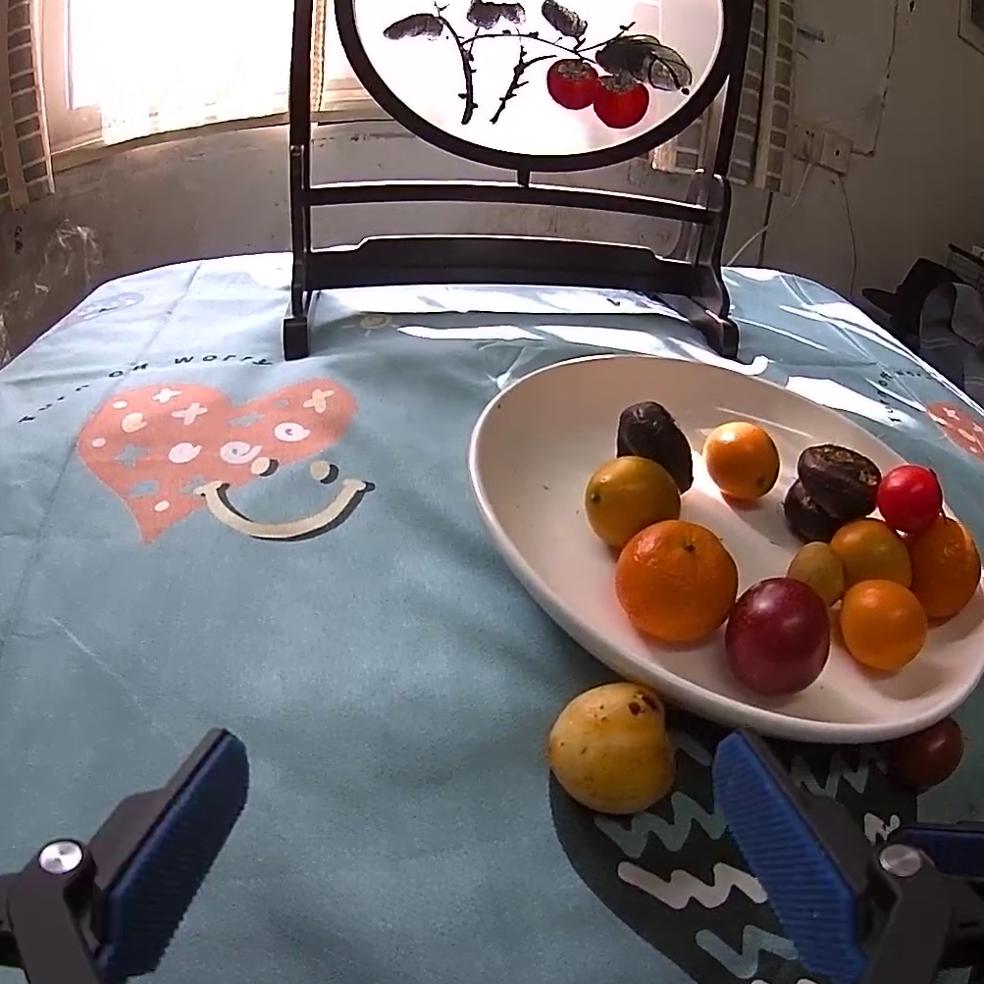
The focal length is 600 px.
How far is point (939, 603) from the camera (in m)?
0.209
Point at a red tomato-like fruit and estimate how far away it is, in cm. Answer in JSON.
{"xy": [911, 492], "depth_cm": 20.2}
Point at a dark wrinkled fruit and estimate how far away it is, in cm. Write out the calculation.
Position in the image: (650, 435)
Edge pixels: (620, 419), (692, 460)
Size in the image = sqrt((692 - 620)**2 + (460 - 419)**2) = 83 px
Physical size ~ 3.6 cm
Depth = focal length * physical size / size in the image = 600 * 3.6 / 83 = 26.0 cm
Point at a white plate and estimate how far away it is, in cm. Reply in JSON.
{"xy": [536, 447], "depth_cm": 28.4}
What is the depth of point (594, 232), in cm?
100.8
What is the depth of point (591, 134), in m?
0.371
